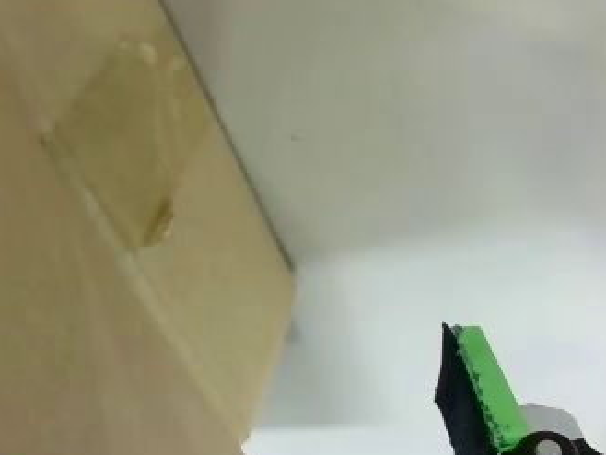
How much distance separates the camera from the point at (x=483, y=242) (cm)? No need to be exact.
~30 cm.
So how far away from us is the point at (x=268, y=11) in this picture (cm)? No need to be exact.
~26 cm.
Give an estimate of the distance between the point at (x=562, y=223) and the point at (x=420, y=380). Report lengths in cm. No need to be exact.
~13 cm.
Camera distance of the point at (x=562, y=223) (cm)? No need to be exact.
~29 cm.
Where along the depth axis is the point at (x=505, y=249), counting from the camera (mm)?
~305 mm.
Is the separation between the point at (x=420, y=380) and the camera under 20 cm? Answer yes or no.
No.
